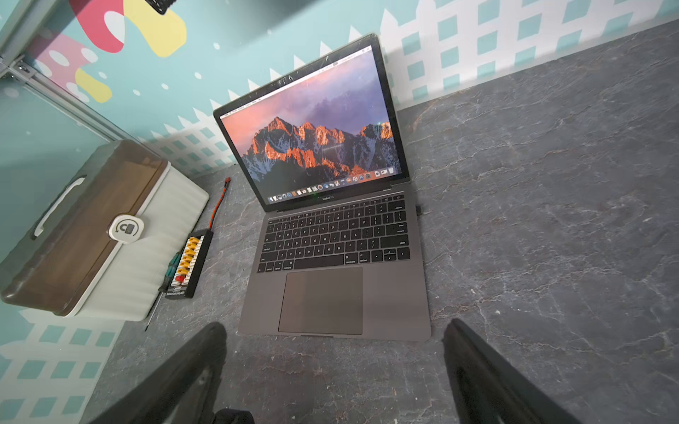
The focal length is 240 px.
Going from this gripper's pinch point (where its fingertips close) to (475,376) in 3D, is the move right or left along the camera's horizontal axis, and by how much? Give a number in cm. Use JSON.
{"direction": "right", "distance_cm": 4.5}

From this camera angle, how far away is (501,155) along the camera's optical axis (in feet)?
1.157

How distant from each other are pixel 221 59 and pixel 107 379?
0.667 metres

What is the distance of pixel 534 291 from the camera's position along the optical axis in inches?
10.33

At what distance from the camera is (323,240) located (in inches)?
16.11

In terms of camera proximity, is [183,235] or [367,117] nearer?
[367,117]

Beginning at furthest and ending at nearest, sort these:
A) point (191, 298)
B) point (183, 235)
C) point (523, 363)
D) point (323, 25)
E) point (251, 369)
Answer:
point (183, 235)
point (191, 298)
point (323, 25)
point (251, 369)
point (523, 363)

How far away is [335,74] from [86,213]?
514 millimetres

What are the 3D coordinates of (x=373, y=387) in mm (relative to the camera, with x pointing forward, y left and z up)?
(285, -48, -204)

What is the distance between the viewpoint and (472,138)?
0.388 metres

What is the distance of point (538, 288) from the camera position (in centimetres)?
26.2

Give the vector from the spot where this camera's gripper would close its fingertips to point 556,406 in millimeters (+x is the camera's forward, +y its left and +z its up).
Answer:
(-37, -54, 5)

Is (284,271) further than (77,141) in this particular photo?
No

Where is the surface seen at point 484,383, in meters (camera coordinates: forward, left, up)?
(0.072, -0.046, -0.051)

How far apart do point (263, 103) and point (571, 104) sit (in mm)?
467

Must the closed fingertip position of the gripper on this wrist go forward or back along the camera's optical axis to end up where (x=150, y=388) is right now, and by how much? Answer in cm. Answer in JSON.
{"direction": "back", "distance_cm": 3.2}

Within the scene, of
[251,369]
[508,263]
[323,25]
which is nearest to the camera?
[508,263]

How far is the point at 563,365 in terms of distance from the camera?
22.7 cm

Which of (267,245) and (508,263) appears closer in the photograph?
(508,263)

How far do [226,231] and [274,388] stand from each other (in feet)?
1.090

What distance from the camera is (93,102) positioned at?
601 millimetres

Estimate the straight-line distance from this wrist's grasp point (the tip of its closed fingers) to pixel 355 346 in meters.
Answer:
0.255

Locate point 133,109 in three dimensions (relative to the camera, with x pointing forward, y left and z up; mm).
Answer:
(612, 517, 231)

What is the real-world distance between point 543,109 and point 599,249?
0.692 ft

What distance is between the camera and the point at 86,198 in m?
0.446

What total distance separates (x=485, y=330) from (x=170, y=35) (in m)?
0.690

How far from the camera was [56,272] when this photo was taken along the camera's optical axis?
412 millimetres
